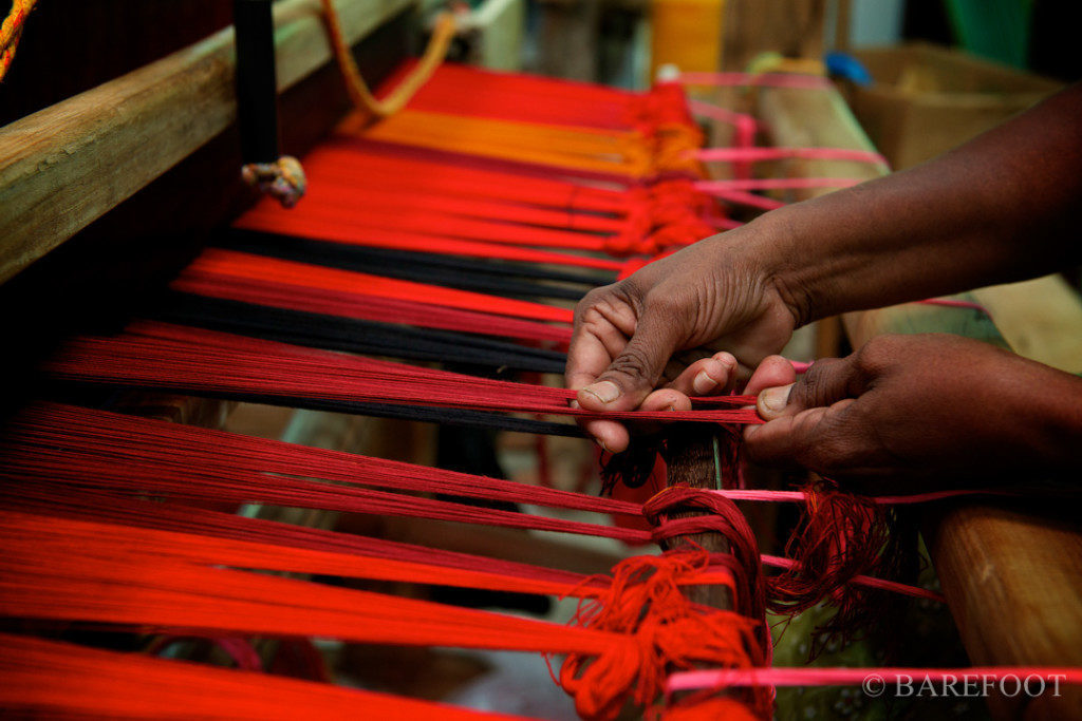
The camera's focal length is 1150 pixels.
3D dist the tassel of red yarn seen at (x=839, y=560) to the knot in yarn seen at (x=278, y=179):
21.7 inches
the knot in yarn seen at (x=278, y=179) span across:
1.4 inches
required jaw opening for the tassel of red yarn seen at (x=839, y=560):
3.0 inches
the knot in yarn seen at (x=278, y=179) length estimate:
2.3 inches
camera depth of the knot in yarn seen at (x=278, y=179):
37.8 inches
